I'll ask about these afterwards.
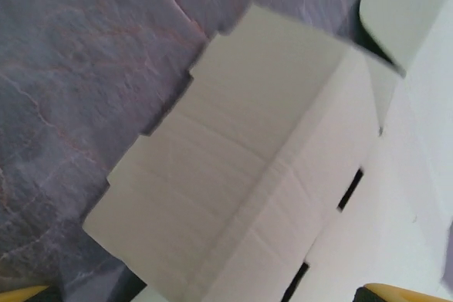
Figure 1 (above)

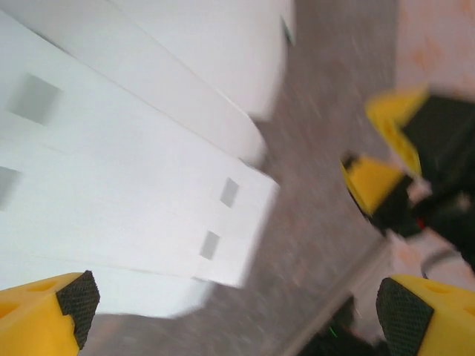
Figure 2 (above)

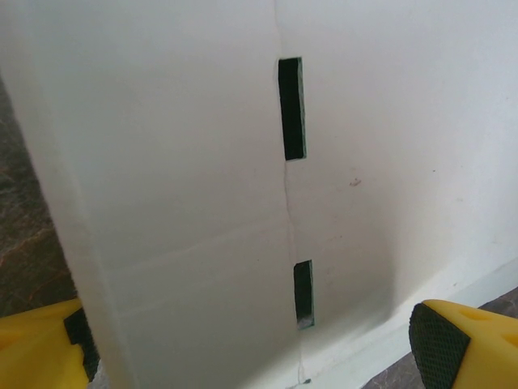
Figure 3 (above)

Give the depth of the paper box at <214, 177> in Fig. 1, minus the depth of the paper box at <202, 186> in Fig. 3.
22mm
